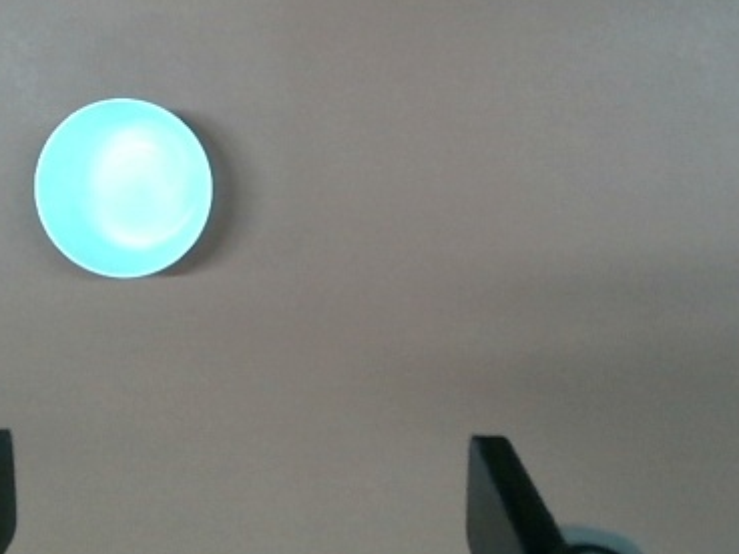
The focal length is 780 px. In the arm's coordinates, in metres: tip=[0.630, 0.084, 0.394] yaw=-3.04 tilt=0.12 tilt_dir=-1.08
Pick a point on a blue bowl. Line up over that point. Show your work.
Blue bowl: pixel (123, 167)
Going straight down, the gripper lands at: (305, 249)
Error right in the picture ≈ -0.130 m
Error up in the picture ≈ 0.059 m
Picture right, in the arm's axes = (cos(yaw), sin(yaw)) = (cos(-3.04), sin(-3.04)) = (-0.995, -0.101)
Picture up, in the arm's axes = (-sin(yaw), cos(yaw)) = (0.101, -0.995)
Move = error right * picture right + error up * picture up = -0.130 * (-0.995, -0.101) + 0.059 * (0.101, -0.995) = (0.135, -0.046) m
Target = tip + move = (0.630, 0.084) + (0.135, -0.046) = (0.765, 0.038) m
Distance to move = sqrt(0.135^2 + (-0.046)^2) = 0.143 m
Lined up before the move (within 0.02 m)? 0.143 >= 0.02, so no
